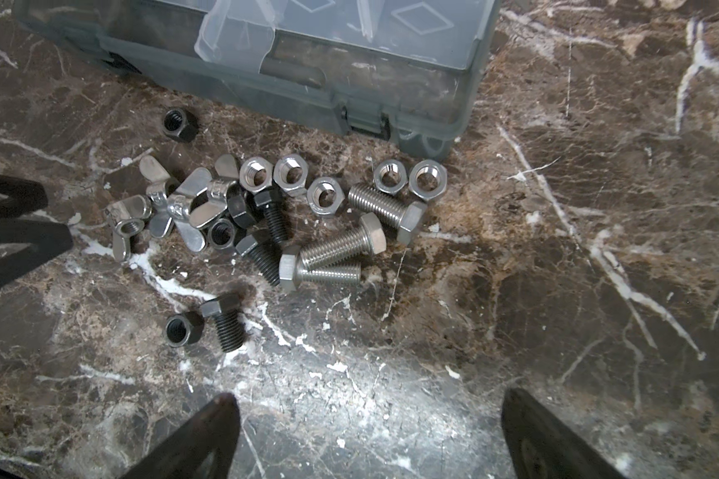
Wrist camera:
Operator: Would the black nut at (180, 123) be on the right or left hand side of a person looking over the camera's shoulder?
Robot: Left.
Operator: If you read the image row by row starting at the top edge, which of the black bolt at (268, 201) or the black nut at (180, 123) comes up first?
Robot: The black nut.
